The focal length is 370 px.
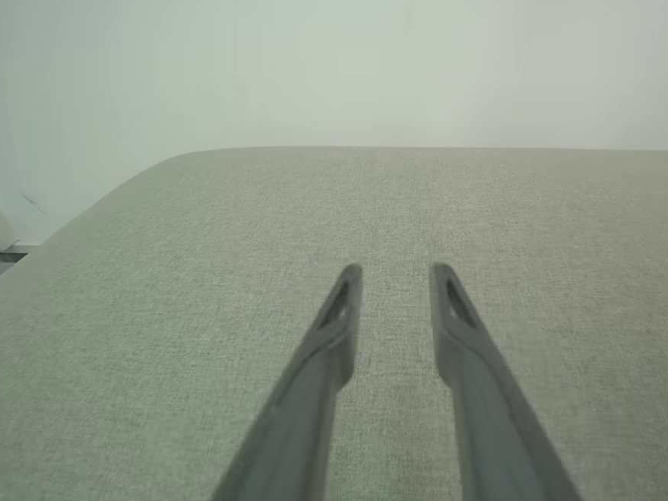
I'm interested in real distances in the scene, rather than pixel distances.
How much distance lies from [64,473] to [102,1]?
690 mm

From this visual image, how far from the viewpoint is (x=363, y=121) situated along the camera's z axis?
2.076 ft

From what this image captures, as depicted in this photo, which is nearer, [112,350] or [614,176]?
[112,350]

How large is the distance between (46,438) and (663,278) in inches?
14.63

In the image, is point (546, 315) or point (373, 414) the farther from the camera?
point (546, 315)

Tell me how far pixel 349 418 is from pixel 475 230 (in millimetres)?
171

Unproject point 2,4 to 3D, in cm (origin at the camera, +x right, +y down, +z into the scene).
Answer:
(-53.3, -39.6, 63.5)

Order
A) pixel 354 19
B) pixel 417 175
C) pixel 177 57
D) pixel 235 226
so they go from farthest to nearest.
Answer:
pixel 177 57, pixel 354 19, pixel 417 175, pixel 235 226

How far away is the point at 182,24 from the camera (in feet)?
1.989

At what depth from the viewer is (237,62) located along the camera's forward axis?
2.040 ft

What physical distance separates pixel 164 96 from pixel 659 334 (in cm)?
74.9

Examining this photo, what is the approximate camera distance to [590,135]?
1.854 ft

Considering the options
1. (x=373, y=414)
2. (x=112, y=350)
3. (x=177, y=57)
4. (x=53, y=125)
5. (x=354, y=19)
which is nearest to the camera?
(x=373, y=414)

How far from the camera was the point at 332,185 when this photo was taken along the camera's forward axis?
366 mm

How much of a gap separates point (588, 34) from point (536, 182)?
36.2cm

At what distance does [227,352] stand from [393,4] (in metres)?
0.550

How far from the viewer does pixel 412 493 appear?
15.0cm

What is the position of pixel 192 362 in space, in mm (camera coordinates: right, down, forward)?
(-79, 63, 217)

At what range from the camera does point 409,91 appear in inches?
23.36

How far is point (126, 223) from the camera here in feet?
1.190

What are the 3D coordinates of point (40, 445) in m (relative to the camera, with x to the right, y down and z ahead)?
(-0.146, 0.097, 0.192)

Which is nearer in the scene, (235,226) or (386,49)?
(235,226)

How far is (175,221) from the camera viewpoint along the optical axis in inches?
13.62
